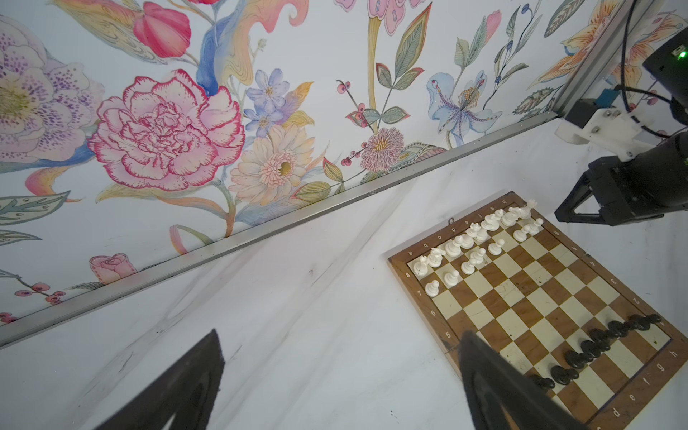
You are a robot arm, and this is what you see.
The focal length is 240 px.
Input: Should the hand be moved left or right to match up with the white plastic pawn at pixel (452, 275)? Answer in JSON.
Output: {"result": "right"}
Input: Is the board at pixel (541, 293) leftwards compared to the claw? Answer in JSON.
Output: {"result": false}
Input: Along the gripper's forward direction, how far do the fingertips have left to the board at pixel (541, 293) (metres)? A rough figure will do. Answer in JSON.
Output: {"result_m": 0.16}
